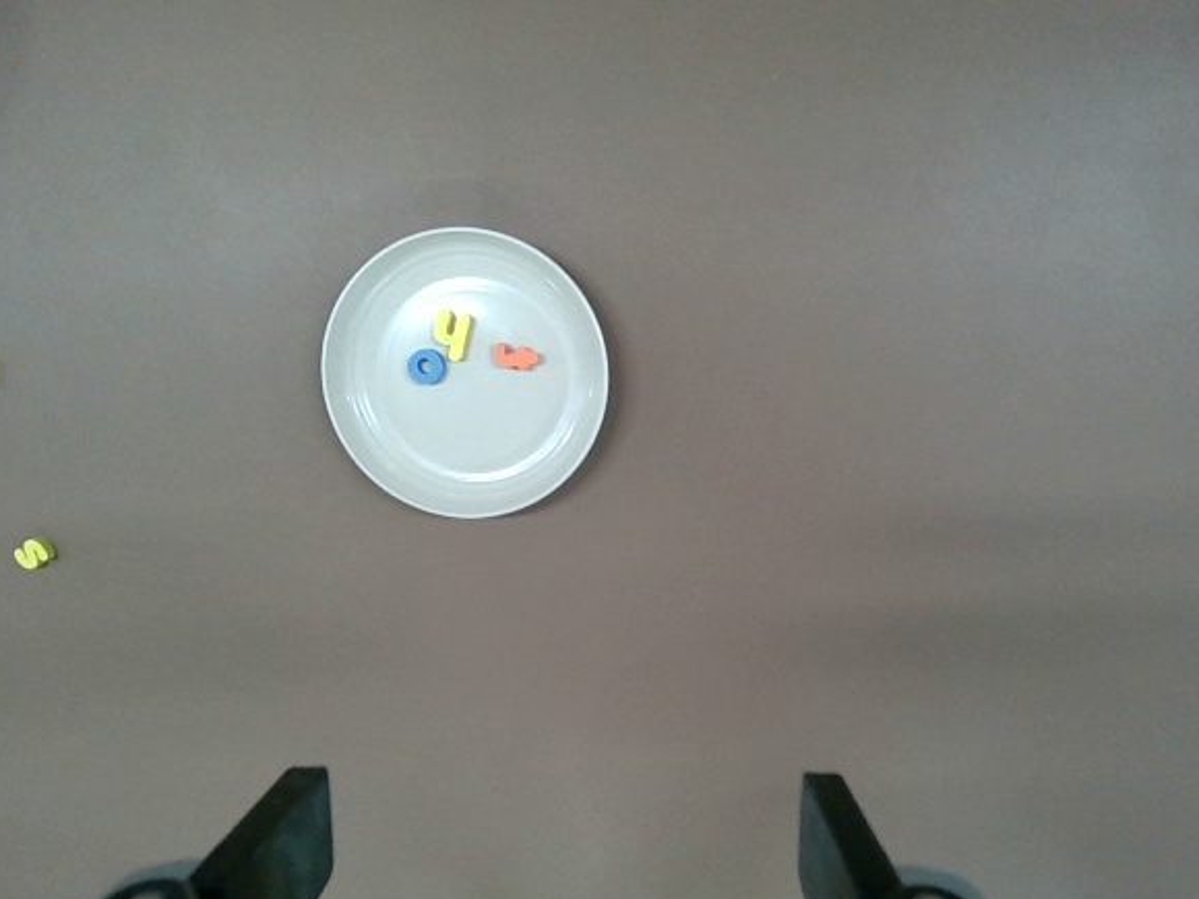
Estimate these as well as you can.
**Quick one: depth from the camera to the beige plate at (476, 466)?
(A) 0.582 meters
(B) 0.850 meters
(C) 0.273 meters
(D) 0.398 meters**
(A)

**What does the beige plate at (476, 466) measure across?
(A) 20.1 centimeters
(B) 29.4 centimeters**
(A)

